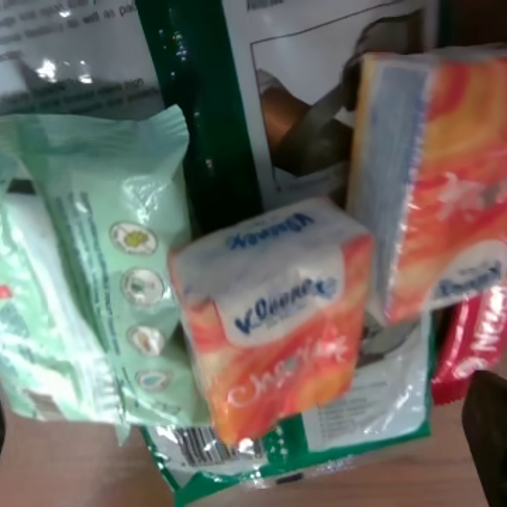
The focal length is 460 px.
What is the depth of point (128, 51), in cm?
11.2
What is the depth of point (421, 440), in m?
0.26
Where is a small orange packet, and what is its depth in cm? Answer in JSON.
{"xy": [271, 276], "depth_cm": 11.3}
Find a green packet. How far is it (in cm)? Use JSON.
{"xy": [38, 196], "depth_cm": 11.2}
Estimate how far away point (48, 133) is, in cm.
11.0
